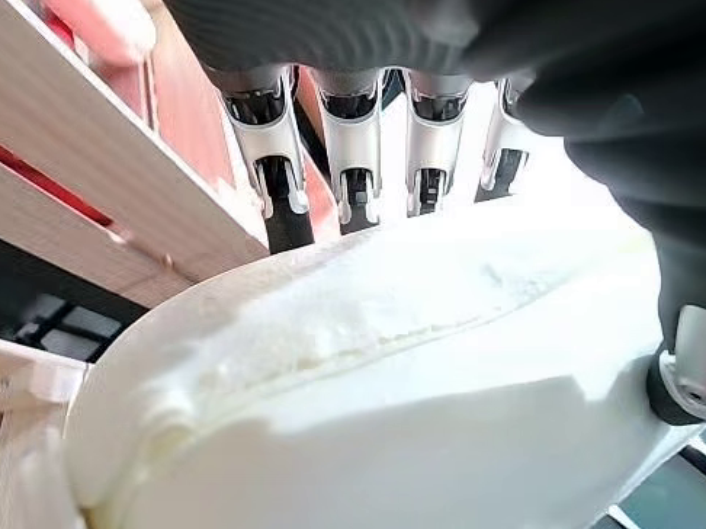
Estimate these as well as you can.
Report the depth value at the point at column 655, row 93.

around 5.3 centimeters

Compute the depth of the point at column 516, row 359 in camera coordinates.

around 9.8 centimeters

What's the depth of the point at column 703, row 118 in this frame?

around 5.2 centimeters

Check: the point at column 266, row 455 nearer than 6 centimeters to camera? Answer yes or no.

no

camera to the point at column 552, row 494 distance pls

around 9.1 centimeters

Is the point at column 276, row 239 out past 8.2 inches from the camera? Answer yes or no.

no

